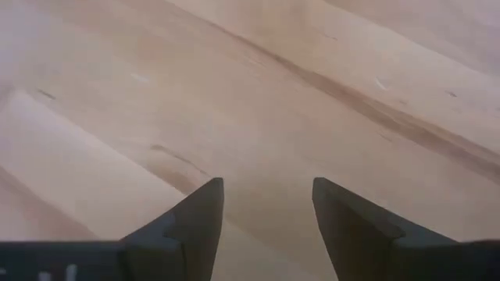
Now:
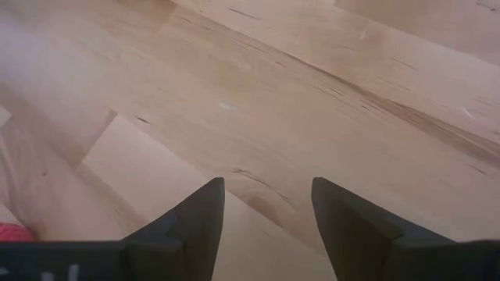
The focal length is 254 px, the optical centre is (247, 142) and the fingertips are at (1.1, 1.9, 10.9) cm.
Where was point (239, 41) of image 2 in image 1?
[157, 5]
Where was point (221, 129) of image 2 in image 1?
[137, 104]
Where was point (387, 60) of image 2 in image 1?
[310, 30]
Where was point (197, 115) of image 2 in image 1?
[109, 88]
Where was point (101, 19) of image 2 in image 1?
out of view
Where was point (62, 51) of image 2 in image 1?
out of view
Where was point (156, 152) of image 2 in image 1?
[64, 131]
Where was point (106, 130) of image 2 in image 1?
[4, 107]
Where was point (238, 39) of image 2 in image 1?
[156, 3]
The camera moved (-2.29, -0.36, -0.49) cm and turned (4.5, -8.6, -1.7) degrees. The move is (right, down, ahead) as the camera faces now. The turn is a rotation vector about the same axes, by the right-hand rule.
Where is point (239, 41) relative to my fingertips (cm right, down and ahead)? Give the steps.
Same point in image 1: (157, 5)
Lens distortion: small
Corrected for the turn = (157, 5) rotated by (-4.5, 8.6, 1.7) degrees = (204, 33)
Shift in x = 204 - 239 = -35 px
Pixels from centre = 204 - 247 = -43 px
Depth = (focal length × move right - pixels from centre × move ahead) / shift = (254 × (-2.29) - (-43) × (-0.49)) / (-35) = (-581.66 - 21.07) / (-35) = -602.73 / (-35) = 17.2 cm
Right of the camera = (x - centre x) × depth / focal length = (239 - 247) × 17.2 / 254 = -0.5 cm
Down from the camera = (y - centre y) × depth / focal length = (41 - 142) × 17.2 / 254 = -6.8 cm
From the fingertips = (right, down, depth) - fingertips = (-0.5, -6.8, 17.2) - (1.1, 1.9, 10.9) = (-1.6, -8.7, 6.3) cm
Would closing now pinch that exact spot? no
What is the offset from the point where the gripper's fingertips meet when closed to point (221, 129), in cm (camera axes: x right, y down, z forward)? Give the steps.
Same point in image 1: (137, 104)
Lens distortion: small
Corrected for the turn = (137, 104) rotated by (-4.5, 8.6, 1.7) degrees = (181, 123)
Shift in x = 181 - 221 = -40 px
Pixels from centre = 181 - 247 = -66 px
Depth = (focal length × move right - pixels from centre × move ahead) / shift = (254 × (-2.29) - (-66) × (-0.49)) / (-40) = (-581.66 - 32.34) / (-40) = -614 / (-40) = 15.3 cm
Right of the camera = (x - centre x) × depth / focal length = (221 - 247) × 15.3 / 254 = -1.6 cm
Down from the camera = (y - centre y) × depth / focal length = (129 - 142) × 15.3 / 254 = -0.8 cm
From the fingertips = (right, down, depth) - fingertips = (-1.6, -0.8, 15.3) - (1.1, 1.9, 10.9) = (-2.7, -2.7, 4.4) cm
Would closing now pinch that exact spot? no
